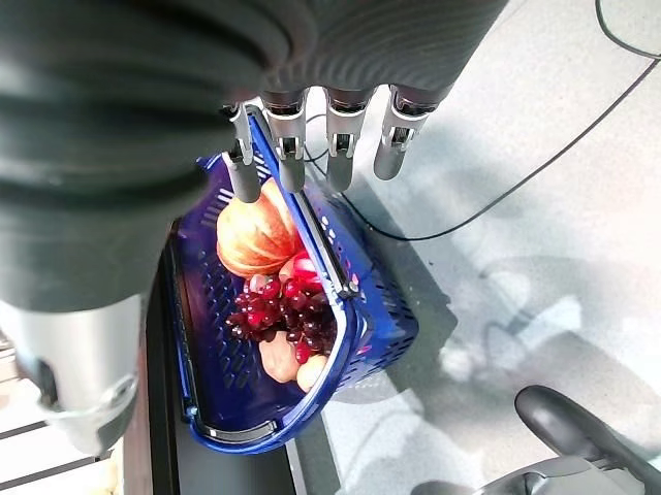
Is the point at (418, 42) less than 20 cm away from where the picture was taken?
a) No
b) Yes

b

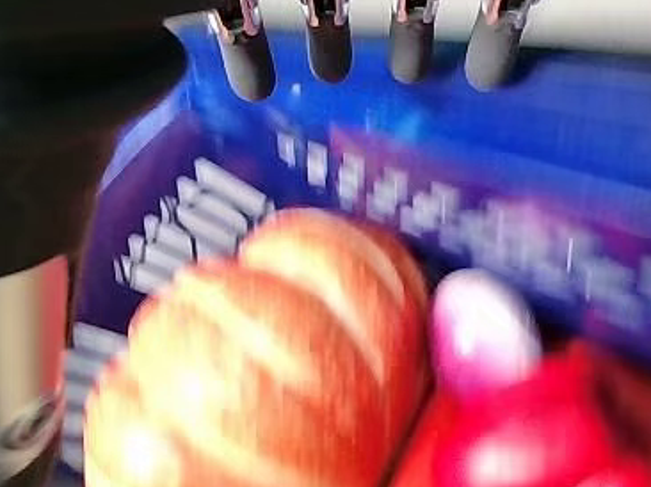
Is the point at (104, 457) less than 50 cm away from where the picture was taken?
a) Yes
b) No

a

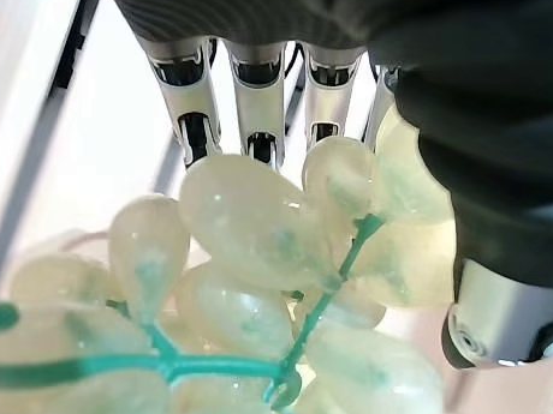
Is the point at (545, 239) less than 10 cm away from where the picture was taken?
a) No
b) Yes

b

